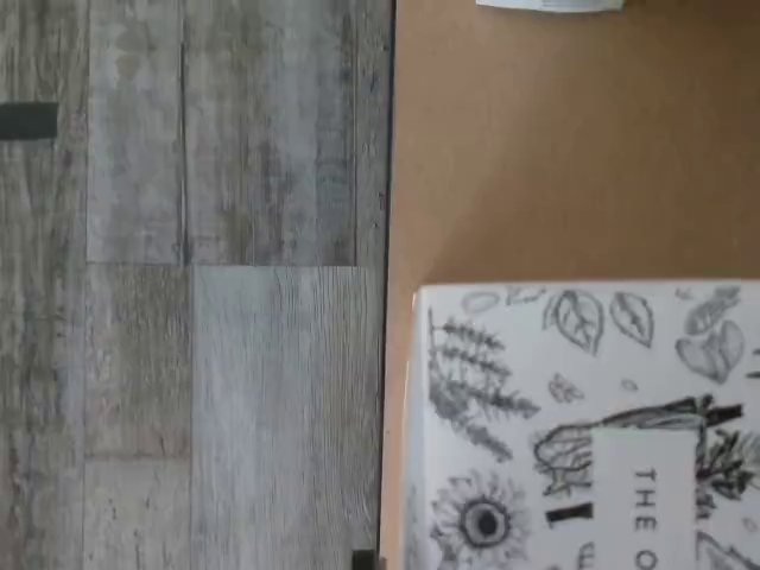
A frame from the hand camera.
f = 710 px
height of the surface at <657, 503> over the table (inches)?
7.3
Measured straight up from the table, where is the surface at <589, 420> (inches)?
7.3
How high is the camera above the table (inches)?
11.4
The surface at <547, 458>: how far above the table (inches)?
7.3
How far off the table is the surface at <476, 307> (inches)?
7.2
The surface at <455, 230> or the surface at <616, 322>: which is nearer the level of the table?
surface at <455, 230>
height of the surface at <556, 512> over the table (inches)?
7.3
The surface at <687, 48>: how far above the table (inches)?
0.0
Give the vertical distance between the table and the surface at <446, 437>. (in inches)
7.2
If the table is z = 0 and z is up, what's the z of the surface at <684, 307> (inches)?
7.2
